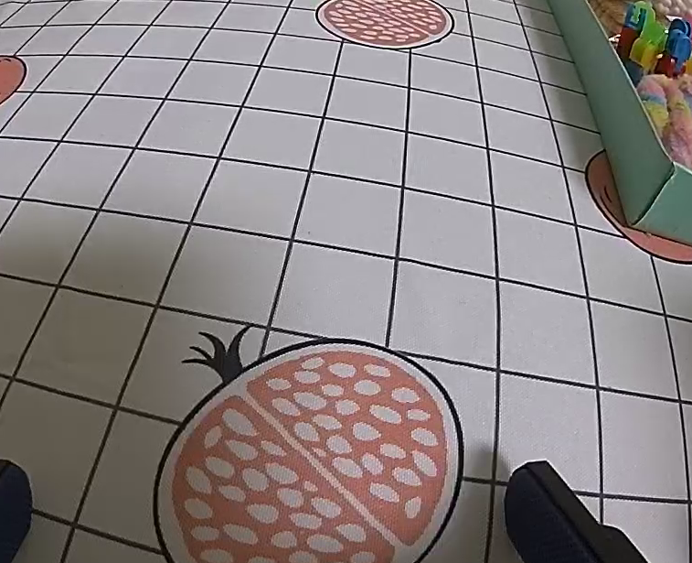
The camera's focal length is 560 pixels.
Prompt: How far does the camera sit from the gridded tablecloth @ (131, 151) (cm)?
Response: Maybe 17.1 centimeters.

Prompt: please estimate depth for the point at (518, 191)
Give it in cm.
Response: 17.8 centimeters or so.

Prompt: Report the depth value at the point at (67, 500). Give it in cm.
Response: Depth: 10.3 centimeters.

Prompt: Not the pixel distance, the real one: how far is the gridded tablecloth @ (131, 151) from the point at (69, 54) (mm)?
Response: They're about 84 millimeters apart.

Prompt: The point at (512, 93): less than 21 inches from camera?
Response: Yes.

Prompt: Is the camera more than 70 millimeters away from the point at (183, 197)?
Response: Yes.

